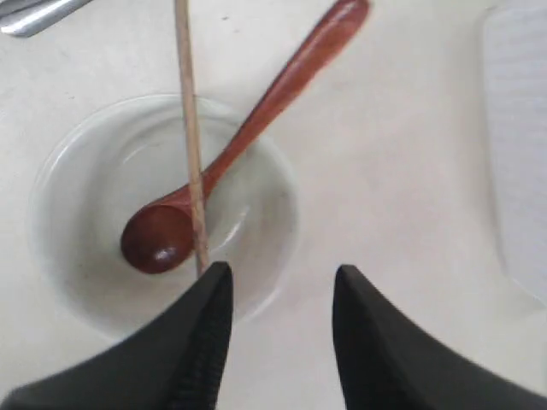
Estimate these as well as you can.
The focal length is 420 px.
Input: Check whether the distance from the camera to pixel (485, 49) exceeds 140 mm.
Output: yes
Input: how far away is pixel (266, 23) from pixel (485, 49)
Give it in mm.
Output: ~132 mm
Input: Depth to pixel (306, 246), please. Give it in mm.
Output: 271 mm.
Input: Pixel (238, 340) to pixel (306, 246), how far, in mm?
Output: Close to 77 mm.
